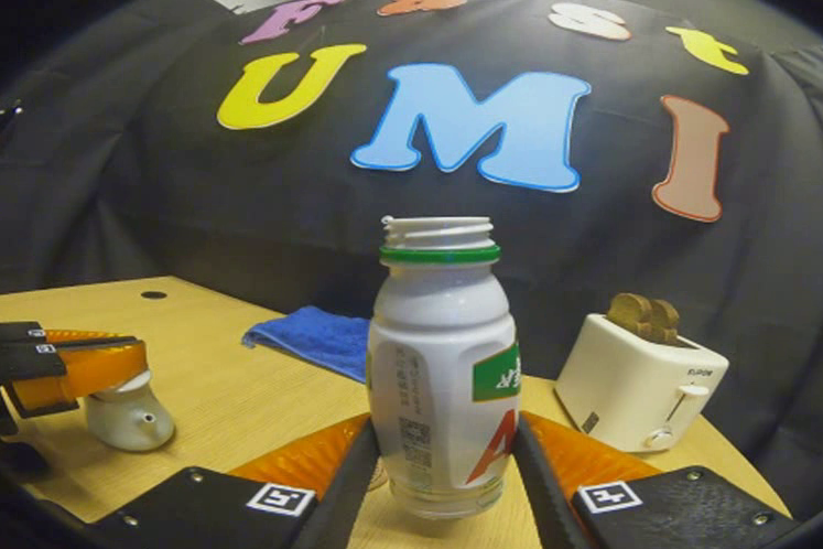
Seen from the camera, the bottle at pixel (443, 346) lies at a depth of 4.1 inches.
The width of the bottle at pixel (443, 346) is 2.0 inches.
